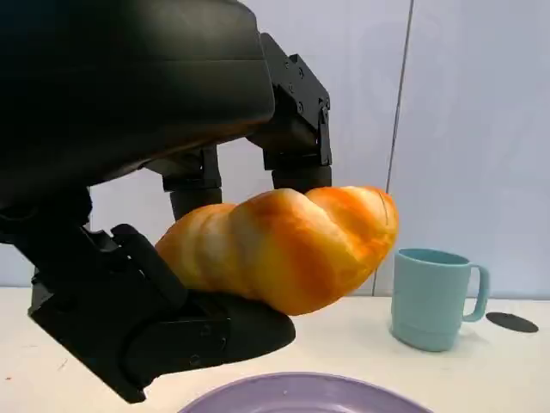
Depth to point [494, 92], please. Approx. 18.4 inches.
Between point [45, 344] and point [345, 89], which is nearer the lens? Point [45, 344].
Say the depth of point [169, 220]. Approx. 17.4 inches.
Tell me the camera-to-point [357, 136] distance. Approx. 18.1 inches.
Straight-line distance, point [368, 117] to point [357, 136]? Approx. 1.1 inches.
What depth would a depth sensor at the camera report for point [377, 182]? Approx. 18.8 inches.
